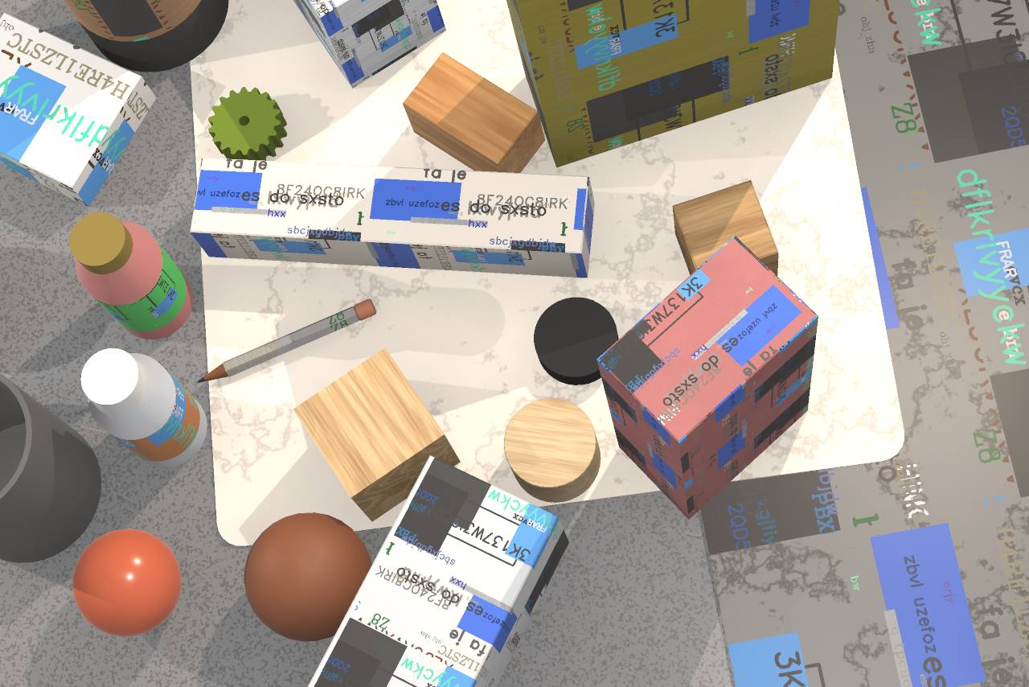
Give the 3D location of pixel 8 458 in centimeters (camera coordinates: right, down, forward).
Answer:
(-28.3, 6.4, 104.7)

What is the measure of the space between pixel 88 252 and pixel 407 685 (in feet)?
0.915

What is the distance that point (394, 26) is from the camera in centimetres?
106.2

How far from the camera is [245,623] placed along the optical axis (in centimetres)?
100.7

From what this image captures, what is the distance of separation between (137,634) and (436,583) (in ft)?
0.557

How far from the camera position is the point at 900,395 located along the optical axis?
1.731 m

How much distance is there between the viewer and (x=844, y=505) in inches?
67.17

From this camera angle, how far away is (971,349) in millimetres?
1737

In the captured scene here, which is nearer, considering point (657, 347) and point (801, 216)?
point (657, 347)

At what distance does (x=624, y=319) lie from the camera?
3.387 feet

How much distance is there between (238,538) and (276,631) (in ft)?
0.247

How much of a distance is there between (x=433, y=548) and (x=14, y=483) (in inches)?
8.32

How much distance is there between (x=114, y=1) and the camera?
1.031 meters

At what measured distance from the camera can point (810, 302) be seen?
1023 millimetres

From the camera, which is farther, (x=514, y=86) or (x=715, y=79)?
(x=514, y=86)

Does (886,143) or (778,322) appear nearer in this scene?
(778,322)

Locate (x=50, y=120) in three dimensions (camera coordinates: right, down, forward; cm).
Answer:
(-26.7, -12.9, 107.9)
